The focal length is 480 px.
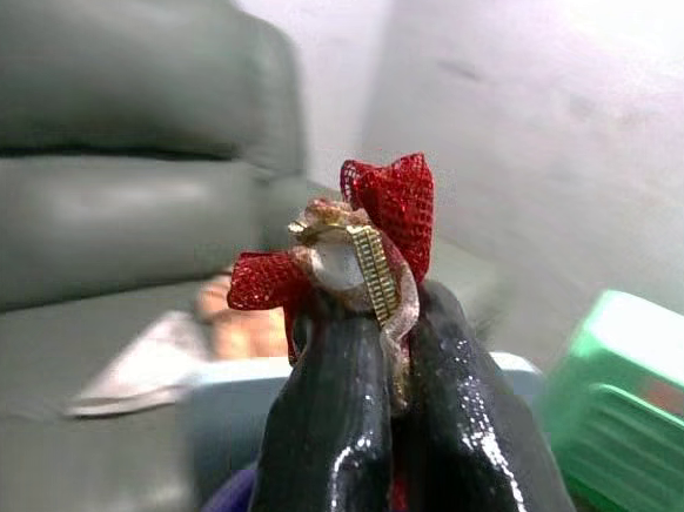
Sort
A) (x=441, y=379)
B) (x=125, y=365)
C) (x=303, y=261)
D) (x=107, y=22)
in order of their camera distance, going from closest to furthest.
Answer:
(x=441, y=379)
(x=303, y=261)
(x=125, y=365)
(x=107, y=22)

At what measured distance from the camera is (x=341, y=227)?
7.9cm

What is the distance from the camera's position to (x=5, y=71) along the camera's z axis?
806 millimetres

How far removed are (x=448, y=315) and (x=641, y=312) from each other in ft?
2.911

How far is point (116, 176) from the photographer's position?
0.870 meters

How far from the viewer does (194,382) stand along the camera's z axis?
406mm

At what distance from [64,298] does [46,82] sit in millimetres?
370

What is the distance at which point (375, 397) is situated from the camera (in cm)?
6.0

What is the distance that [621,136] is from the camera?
96.1 centimetres

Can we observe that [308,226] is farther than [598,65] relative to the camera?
No

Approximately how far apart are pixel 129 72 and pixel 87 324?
1.454 ft

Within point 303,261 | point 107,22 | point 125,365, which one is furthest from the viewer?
point 107,22

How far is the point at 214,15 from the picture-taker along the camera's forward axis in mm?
932

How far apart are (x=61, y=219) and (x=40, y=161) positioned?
0.369 ft

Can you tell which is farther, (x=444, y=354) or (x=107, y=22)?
(x=107, y=22)

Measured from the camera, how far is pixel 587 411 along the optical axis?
2.324ft

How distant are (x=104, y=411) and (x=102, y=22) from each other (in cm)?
65.3

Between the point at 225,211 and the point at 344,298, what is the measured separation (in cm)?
91.5

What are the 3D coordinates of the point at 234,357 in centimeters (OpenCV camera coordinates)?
(-16.4, 15.6, 73.0)

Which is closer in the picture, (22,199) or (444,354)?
(444,354)

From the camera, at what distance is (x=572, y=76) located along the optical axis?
102.6 cm

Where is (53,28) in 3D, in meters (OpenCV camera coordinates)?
(-0.489, -0.385, 0.815)

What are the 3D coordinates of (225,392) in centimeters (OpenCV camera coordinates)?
(-10.0, 11.8, 41.0)
